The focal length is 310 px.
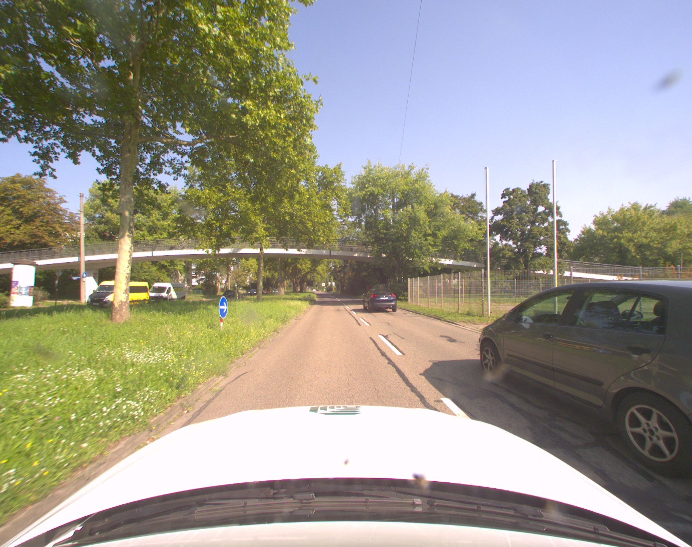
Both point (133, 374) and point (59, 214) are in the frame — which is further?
point (59, 214)

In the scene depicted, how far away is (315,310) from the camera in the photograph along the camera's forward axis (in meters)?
23.3

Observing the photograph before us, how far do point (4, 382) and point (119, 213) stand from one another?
292 inches

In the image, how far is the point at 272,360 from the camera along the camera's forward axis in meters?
6.78

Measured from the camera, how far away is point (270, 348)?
821 cm

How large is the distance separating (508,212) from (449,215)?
553 inches

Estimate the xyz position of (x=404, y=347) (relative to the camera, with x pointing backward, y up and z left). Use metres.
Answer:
(-8.06, -1.87, -1.47)

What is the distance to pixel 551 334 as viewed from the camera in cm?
384

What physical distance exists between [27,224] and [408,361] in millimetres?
49971

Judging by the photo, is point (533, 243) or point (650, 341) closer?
point (650, 341)

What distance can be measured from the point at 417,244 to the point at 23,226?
4508 centimetres

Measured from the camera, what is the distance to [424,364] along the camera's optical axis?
6.22 metres

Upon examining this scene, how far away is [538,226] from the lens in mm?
30379

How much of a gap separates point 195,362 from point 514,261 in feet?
107

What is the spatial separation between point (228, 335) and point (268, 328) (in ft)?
9.27

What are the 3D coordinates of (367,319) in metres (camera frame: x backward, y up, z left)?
(-15.68, -2.28, -1.05)

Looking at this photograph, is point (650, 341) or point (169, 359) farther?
point (169, 359)

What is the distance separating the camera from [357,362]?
6534 mm

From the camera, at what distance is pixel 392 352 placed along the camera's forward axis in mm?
7445

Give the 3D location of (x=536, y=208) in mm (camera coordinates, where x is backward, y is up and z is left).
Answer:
(-34905, 6759, -20241)

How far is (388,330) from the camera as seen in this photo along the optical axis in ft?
37.6

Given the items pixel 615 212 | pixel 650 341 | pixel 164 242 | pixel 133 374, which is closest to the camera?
pixel 650 341

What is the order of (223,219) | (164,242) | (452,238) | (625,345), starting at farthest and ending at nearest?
(164,242) → (452,238) → (223,219) → (625,345)
